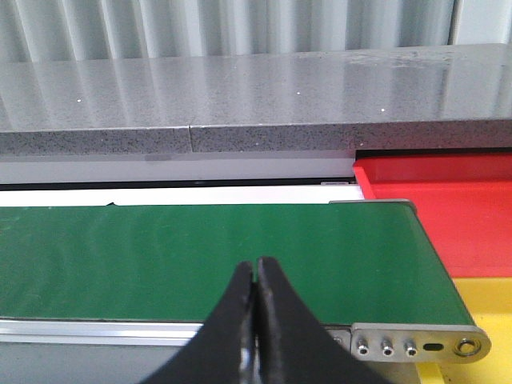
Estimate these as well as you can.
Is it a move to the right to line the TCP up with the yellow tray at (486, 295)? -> yes
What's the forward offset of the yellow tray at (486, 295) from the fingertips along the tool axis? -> 7 inches
